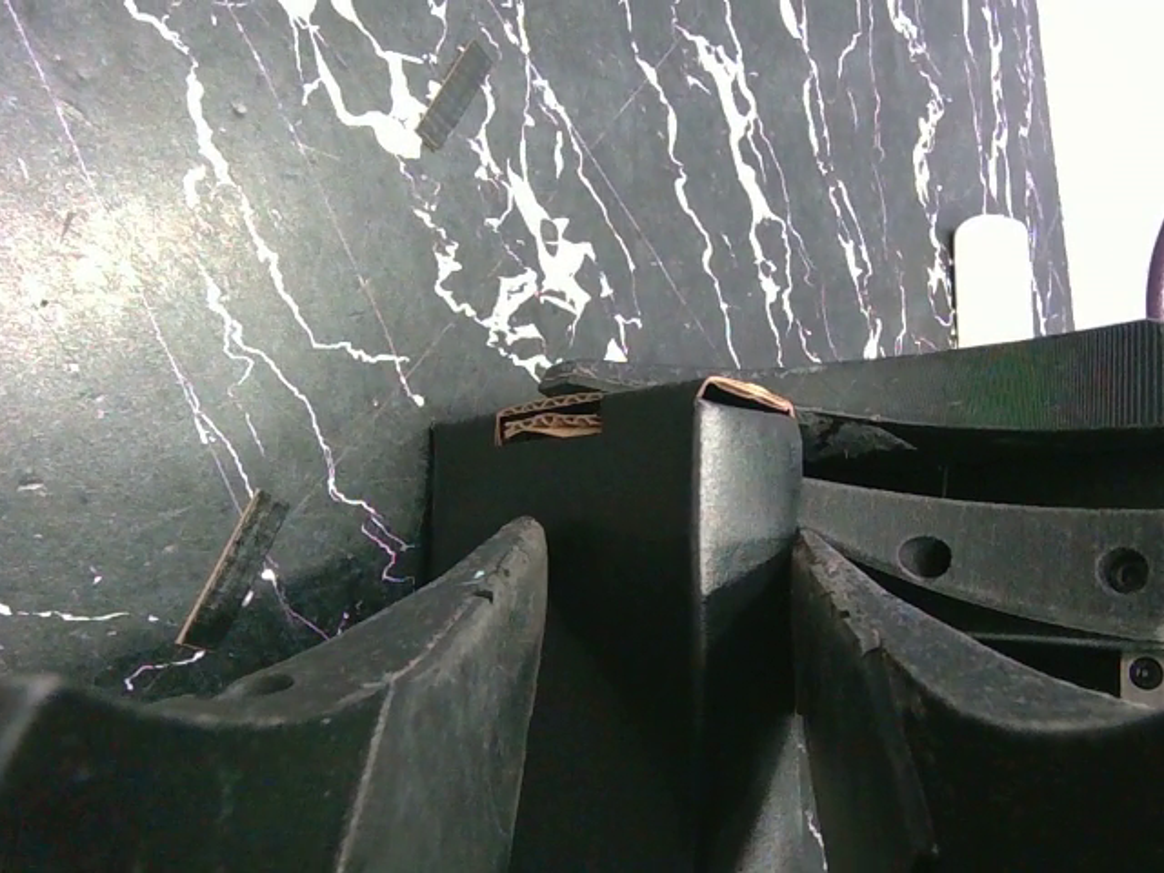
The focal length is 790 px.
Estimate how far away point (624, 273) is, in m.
0.226
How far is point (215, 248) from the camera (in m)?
0.144
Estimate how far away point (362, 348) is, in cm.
16.5
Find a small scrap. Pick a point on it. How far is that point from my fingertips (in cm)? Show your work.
Where the fingertips would meet: pixel (664, 537), depth ≈ 14.9 cm
Small scrap: pixel (217, 608), depth ≈ 14.2 cm
Ahead = object depth - fingertip depth = 14.2 - 14.9 = -0.7 cm
Right of the fingertips ≈ -8.2 cm
Down from the fingertips ≈ 1.2 cm
Distance = √(ahead² + right² + down²) = √((-0.7)² + (-8.2)² + 1.2²) = 8.3 cm
